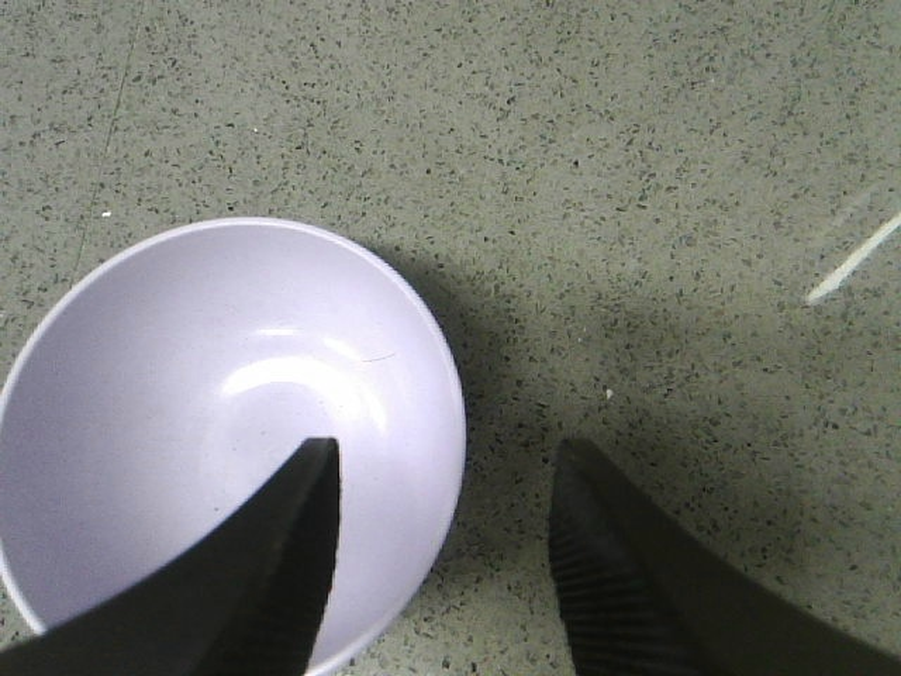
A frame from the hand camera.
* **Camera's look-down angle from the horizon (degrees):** 73
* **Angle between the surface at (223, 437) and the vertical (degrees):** 81
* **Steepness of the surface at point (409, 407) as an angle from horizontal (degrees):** 60
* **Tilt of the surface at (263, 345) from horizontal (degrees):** 32
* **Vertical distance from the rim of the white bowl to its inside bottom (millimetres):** 48
